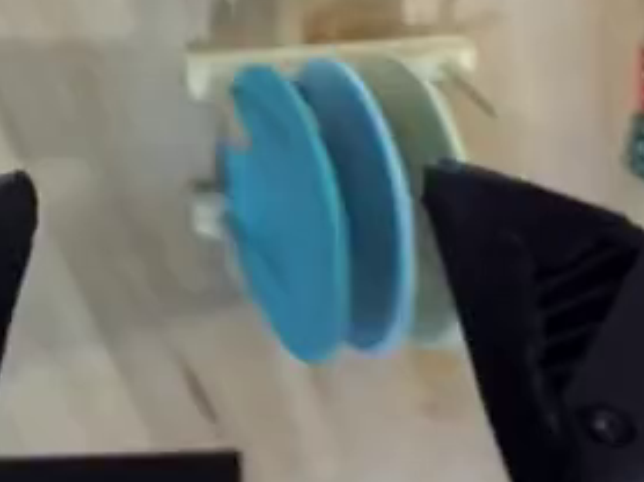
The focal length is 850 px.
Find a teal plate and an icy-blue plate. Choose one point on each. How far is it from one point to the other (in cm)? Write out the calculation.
Teal plate: pixel (283, 212), depth: about 32.0 cm
Icy-blue plate: pixel (362, 202), depth: about 28.4 cm
Offset across the image: about 2.5 cm
Depth offset = 32.0 - 28.4 = 3.6 cm
Straight-line distance = sqrt(offset across the image^2 + depth offset^2) = sqrt(2.5^2 + 3.6^2) = 4.4 cm
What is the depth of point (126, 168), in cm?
38.5
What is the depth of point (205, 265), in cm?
41.3
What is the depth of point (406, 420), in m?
0.475
